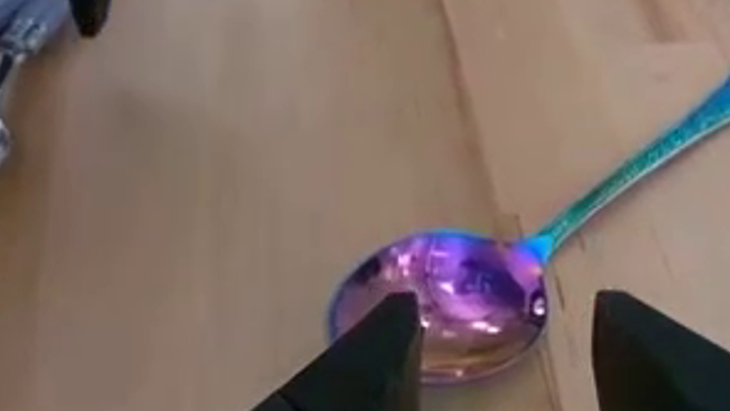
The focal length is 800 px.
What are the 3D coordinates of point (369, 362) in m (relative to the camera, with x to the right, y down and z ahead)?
(0.001, 0.016, 0.082)

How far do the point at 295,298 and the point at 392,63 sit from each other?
0.09m

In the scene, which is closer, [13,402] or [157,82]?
[13,402]

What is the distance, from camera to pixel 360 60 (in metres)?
0.27

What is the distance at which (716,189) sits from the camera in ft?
0.79

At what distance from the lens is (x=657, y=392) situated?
83 mm

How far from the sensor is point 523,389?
20.6cm

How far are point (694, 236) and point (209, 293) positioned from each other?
0.14 metres

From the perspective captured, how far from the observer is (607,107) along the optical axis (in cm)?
25.9

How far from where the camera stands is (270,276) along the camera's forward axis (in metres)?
0.22

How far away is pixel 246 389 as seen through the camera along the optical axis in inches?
8.10

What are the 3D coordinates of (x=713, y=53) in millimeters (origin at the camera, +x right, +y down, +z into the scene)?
(124, -54, 275)

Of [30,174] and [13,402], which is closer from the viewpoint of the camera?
[13,402]

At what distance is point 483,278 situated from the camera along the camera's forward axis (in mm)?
197

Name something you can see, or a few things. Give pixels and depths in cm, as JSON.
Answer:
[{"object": "teal spoon", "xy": [508, 268], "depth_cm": 20.4}]

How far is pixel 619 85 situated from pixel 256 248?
5.21 inches

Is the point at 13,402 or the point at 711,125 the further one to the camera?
the point at 711,125

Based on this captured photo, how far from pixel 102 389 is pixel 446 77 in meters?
0.14
